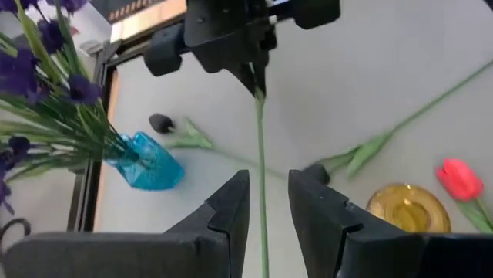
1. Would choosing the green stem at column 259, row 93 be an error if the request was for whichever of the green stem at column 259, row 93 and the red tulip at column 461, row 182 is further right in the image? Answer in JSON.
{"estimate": "yes"}
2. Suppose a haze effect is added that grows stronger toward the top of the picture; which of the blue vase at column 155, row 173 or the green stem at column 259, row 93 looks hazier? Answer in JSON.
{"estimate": "the green stem"}
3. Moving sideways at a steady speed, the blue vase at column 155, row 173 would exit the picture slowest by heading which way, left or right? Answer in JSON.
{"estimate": "right"}
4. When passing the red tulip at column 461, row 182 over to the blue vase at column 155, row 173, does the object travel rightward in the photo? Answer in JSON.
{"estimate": "no"}
